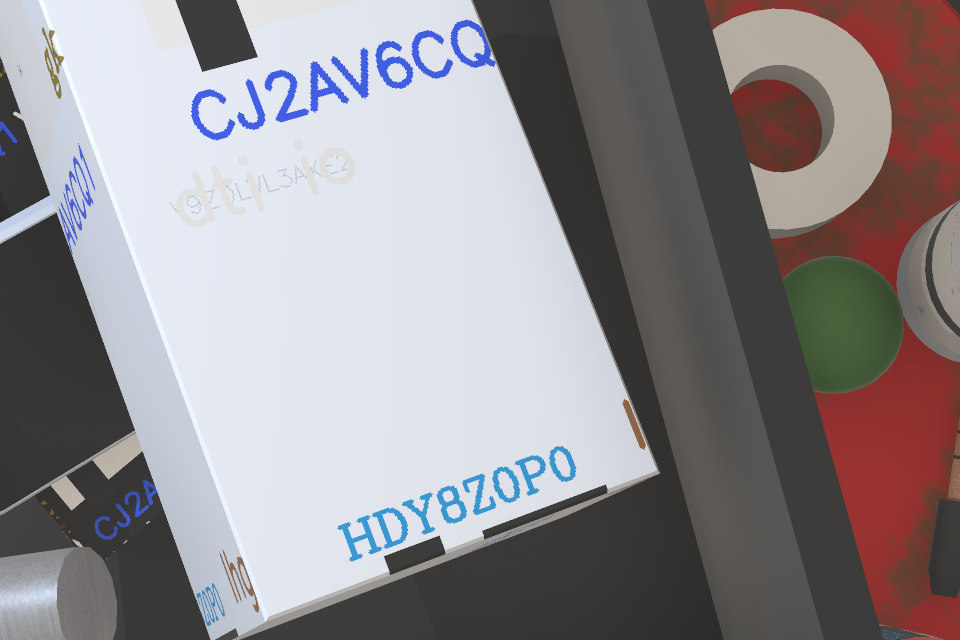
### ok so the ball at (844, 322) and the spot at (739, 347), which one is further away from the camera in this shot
the ball at (844, 322)

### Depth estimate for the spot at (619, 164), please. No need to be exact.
531 millimetres

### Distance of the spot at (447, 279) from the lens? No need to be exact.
437 millimetres

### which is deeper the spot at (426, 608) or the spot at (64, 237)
the spot at (426, 608)

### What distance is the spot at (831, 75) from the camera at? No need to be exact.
574 millimetres

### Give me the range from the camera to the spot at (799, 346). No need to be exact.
414 millimetres

